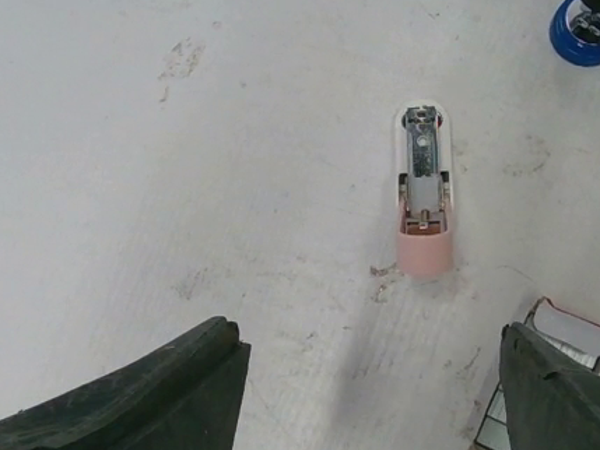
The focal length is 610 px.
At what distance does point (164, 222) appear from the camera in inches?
12.71

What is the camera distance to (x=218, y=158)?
0.324m

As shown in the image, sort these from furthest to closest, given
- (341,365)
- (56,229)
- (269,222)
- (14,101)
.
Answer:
1. (14,101)
2. (56,229)
3. (269,222)
4. (341,365)

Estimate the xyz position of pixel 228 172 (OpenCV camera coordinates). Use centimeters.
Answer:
(-3.5, -2.6, 32.1)

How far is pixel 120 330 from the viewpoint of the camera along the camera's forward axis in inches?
12.39

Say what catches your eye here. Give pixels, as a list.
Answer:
- pink stapler (424, 221)

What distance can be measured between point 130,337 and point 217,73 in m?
0.144

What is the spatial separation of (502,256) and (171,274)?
16.5 cm

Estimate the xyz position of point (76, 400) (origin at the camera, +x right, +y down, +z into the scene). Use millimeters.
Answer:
(-34, 27, 96)

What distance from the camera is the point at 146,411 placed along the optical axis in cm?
9.4

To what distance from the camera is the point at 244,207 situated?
0.315 m

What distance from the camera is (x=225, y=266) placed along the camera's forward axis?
31.0 cm

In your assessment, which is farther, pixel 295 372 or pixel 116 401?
pixel 295 372

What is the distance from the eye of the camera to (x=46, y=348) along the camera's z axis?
32.2 centimetres

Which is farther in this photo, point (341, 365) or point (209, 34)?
point (209, 34)

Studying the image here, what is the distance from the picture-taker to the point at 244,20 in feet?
1.114

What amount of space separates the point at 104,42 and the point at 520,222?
24.5cm
